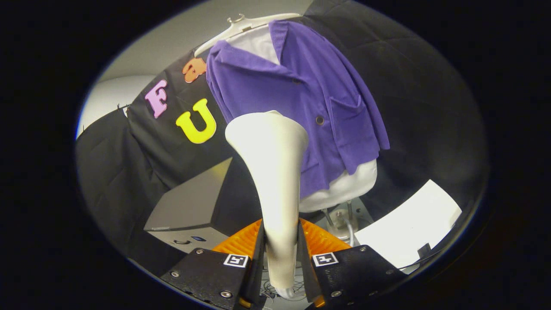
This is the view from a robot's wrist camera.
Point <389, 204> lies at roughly 81.0cm from the camera.
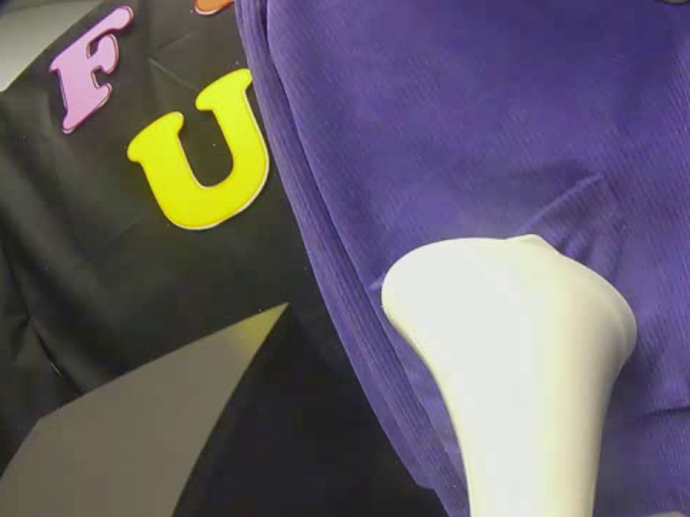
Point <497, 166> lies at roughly 20.4cm from the camera.
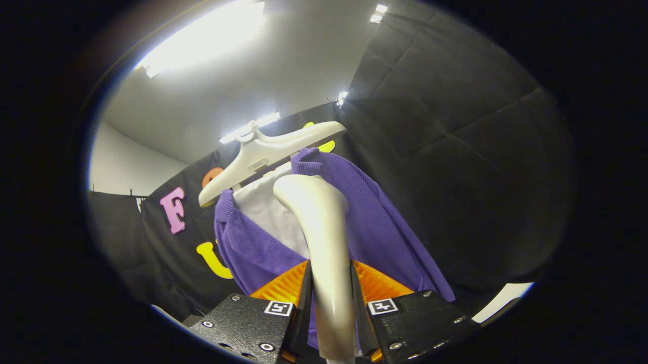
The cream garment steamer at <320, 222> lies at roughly 13.2cm from the camera.
